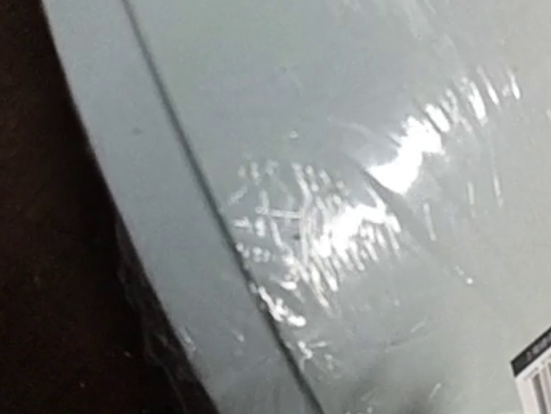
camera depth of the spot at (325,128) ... 3.3 inches
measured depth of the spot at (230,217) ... 3.2 inches
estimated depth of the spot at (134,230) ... 3.0 inches
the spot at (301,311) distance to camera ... 3.4 inches
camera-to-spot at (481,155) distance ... 3.8 inches
